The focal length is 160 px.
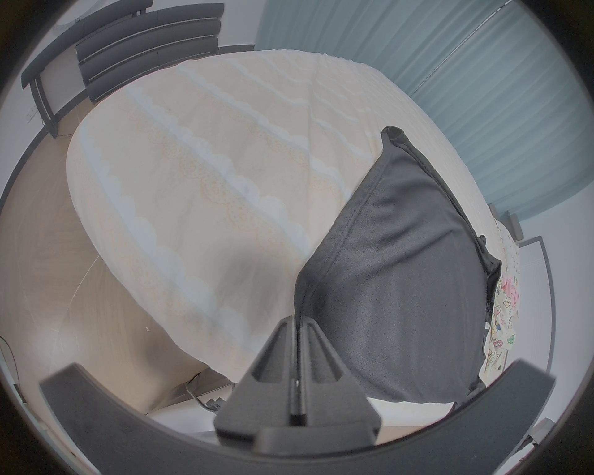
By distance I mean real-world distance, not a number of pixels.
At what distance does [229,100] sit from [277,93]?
0.252 feet

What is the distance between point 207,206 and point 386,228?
0.158 meters

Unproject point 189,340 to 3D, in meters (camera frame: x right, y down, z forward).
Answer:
(-0.073, 0.071, 0.085)

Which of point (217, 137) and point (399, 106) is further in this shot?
point (399, 106)

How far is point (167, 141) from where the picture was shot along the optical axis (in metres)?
0.104

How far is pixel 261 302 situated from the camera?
9.9 cm

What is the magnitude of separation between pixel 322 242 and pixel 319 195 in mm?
44

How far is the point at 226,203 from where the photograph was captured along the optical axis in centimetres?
11.0

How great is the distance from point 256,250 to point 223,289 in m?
0.034

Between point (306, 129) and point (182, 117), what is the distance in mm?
135

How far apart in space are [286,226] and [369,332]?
0.107 m

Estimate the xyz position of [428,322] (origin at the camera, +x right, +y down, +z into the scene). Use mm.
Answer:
(151, 98, 138)

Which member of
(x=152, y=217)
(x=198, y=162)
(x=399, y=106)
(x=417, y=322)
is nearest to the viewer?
(x=152, y=217)

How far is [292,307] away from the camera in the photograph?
10.5 centimetres

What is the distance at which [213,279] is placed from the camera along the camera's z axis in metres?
0.093

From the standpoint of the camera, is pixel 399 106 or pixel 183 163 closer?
pixel 183 163

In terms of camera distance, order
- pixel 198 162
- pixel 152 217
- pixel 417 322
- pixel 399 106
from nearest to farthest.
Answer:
pixel 152 217
pixel 198 162
pixel 417 322
pixel 399 106

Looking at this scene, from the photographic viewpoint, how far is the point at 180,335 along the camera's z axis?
0.084 meters

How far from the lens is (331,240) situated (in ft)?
0.407

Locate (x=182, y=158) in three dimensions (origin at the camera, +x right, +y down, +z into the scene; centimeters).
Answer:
(-9.2, -6.4, 10.5)

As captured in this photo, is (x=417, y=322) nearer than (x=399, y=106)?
Yes

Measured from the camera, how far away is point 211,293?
0.091 meters

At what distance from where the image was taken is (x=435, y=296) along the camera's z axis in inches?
6.09
